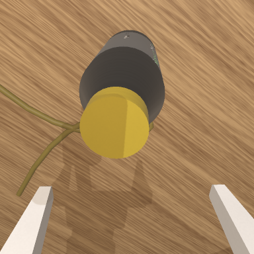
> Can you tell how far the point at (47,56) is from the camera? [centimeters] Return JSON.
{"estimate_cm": 23.4}
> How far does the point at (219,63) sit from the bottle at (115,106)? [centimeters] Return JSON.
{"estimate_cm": 16.2}
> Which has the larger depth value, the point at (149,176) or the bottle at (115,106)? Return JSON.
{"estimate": "point at (149,176)"}
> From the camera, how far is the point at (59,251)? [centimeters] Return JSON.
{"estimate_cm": 36.6}
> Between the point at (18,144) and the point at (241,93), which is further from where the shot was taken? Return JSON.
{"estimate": "point at (18,144)"}
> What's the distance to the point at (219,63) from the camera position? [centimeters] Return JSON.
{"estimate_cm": 22.9}
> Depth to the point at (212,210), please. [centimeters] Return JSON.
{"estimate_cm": 31.1}
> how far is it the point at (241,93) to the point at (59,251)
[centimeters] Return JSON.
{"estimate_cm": 32.6}
